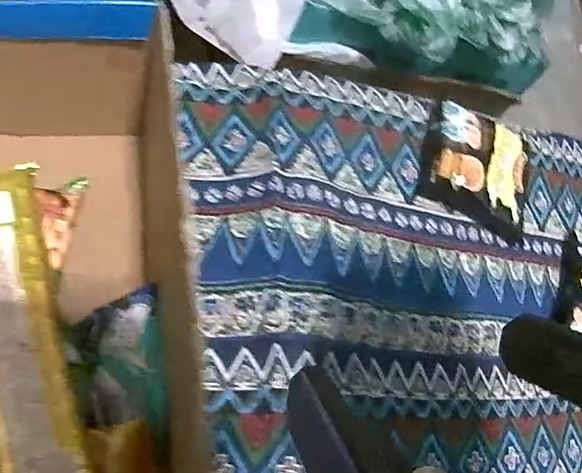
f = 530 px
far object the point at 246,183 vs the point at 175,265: The point at 246,183.
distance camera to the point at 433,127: 39.9 cm.
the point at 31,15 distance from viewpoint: 23.3 cm.
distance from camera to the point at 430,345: 33.7 cm.
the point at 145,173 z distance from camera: 30.3 cm.
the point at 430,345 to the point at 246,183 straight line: 16.0 cm.
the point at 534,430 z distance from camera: 34.2 cm.
